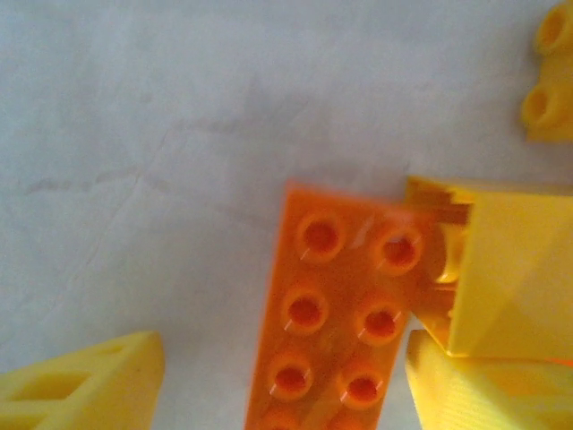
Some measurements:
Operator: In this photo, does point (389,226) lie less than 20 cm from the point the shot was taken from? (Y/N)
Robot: Y
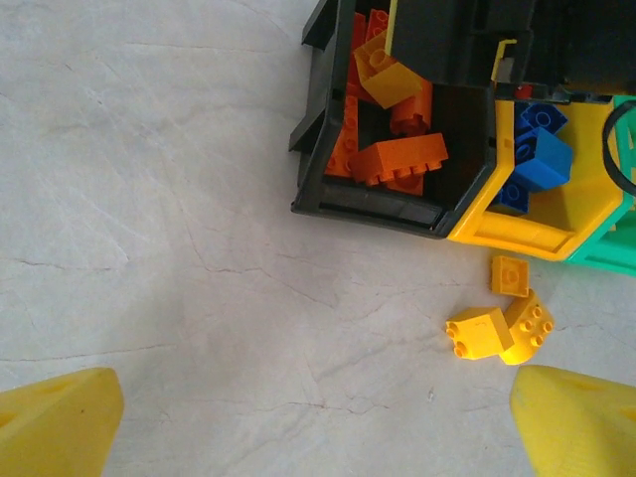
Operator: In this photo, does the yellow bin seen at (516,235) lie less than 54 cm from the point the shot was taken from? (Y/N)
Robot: Y
